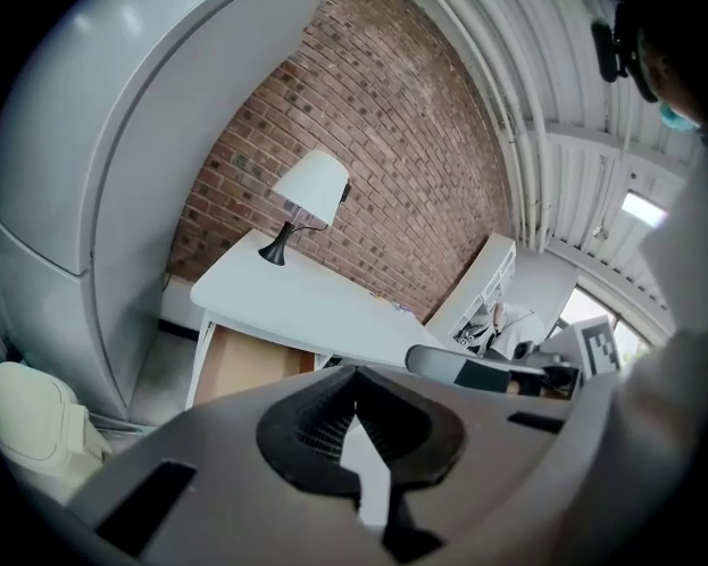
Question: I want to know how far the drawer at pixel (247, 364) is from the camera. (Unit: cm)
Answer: 41.5

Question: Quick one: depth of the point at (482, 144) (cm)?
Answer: 99.8

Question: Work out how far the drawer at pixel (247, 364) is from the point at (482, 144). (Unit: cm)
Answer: 204.7

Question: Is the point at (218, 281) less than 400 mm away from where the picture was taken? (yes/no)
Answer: Yes

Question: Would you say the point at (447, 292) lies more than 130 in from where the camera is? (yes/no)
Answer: No

